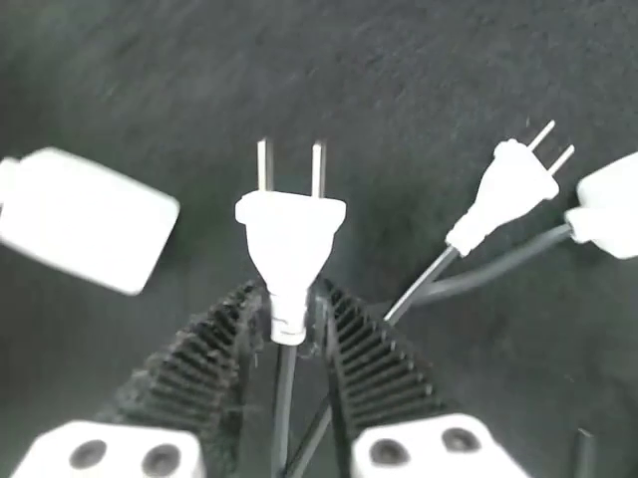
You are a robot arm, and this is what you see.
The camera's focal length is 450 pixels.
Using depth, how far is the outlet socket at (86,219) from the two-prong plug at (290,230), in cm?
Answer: The vector from the outlet socket at (86,219) to the two-prong plug at (290,230) has a length of 7.6 cm.
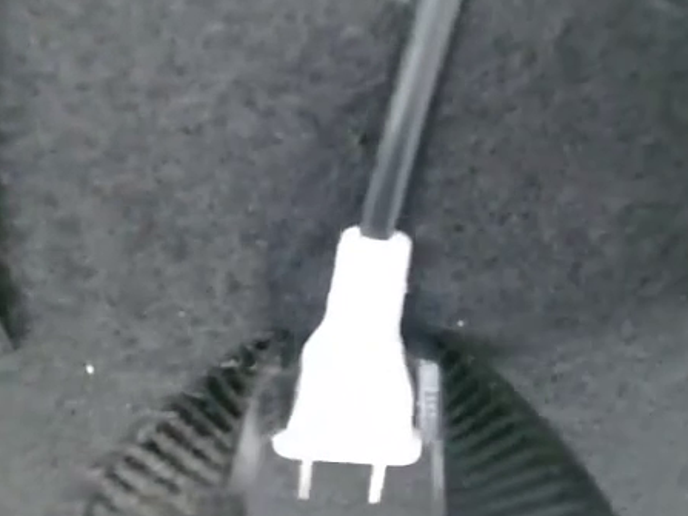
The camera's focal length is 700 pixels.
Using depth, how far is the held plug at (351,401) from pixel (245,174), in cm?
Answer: The vector from the held plug at (351,401) to pixel (245,174) has a length of 3.8 cm.
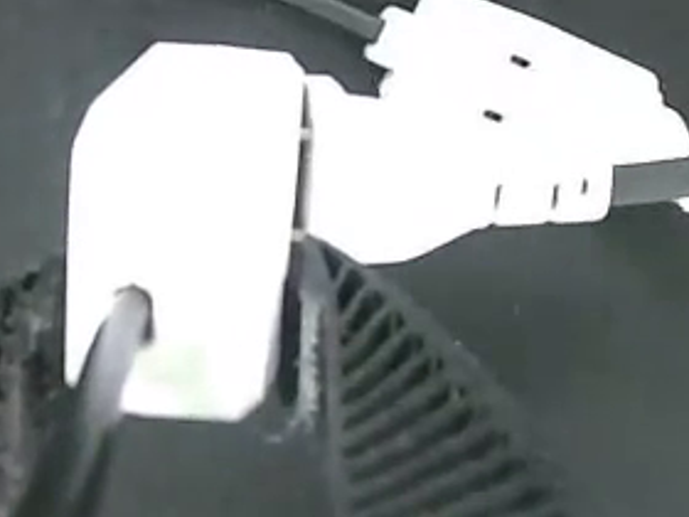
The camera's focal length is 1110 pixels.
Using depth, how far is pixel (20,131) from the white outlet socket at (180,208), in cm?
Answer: The vector from pixel (20,131) to the white outlet socket at (180,208) has a length of 9.6 cm.
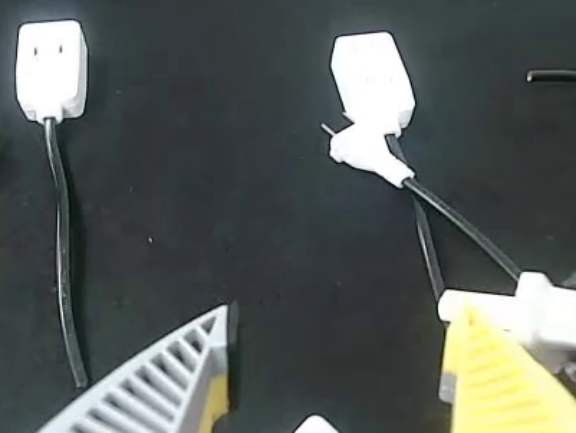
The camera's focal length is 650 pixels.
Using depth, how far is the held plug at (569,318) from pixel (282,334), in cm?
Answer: The vector from the held plug at (569,318) to pixel (282,334) has a length of 14.3 cm.
